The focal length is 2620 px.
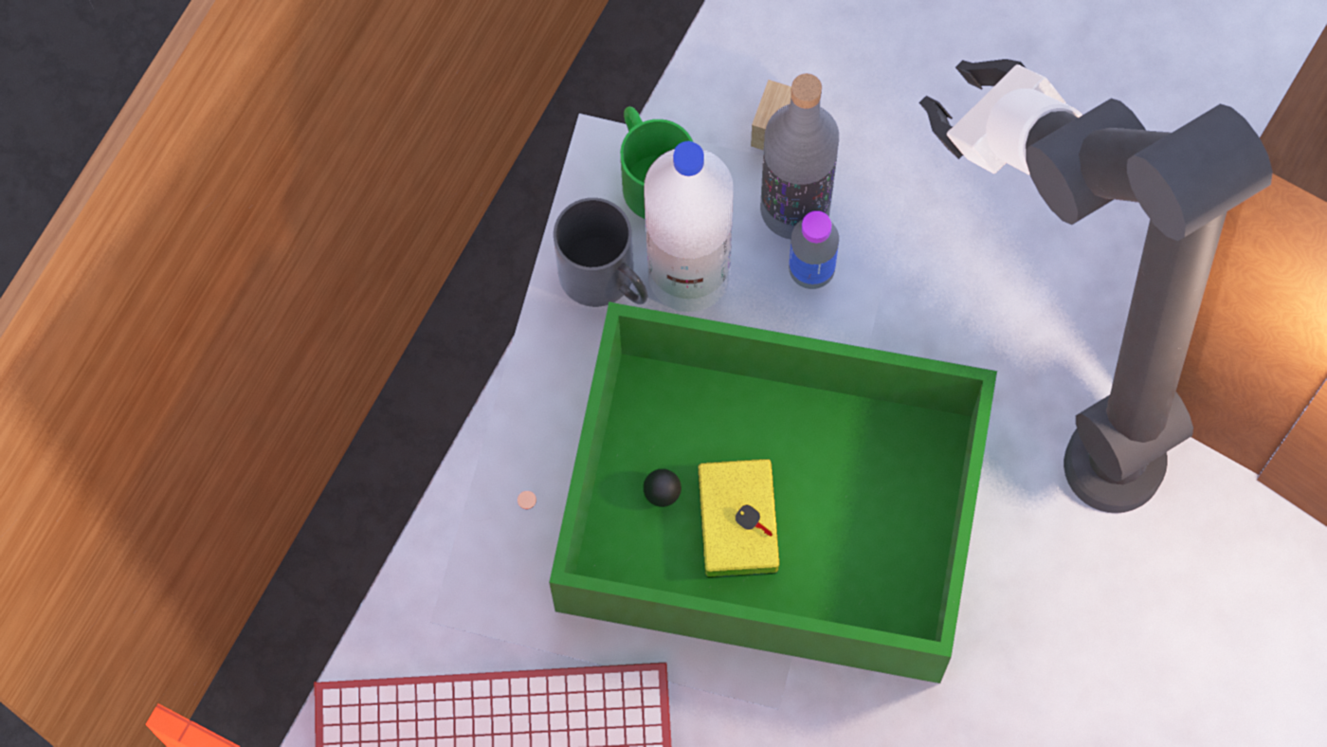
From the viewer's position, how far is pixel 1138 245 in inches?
110.83

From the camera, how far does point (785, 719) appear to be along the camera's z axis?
2650 mm

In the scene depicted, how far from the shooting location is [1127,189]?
2184 mm

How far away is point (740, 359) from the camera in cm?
272.2

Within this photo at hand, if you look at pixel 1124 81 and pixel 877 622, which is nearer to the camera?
pixel 877 622

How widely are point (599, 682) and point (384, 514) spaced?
98.2 cm

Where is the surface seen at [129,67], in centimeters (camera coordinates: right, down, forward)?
(-77.3, -44.3, 379.3)

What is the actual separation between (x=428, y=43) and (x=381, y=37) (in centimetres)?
17.5

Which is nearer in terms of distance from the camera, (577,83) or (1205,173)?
(1205,173)

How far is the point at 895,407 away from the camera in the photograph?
2.754 m

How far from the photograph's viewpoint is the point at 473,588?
2.698 m

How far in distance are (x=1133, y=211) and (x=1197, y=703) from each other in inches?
21.25

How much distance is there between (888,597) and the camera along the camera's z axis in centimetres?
268.6

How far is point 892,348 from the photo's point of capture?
2.780 meters

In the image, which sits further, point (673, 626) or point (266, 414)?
point (266, 414)

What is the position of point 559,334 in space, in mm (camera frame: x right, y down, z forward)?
(-110, -42, 2788)

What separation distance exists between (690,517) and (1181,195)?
2.621 ft
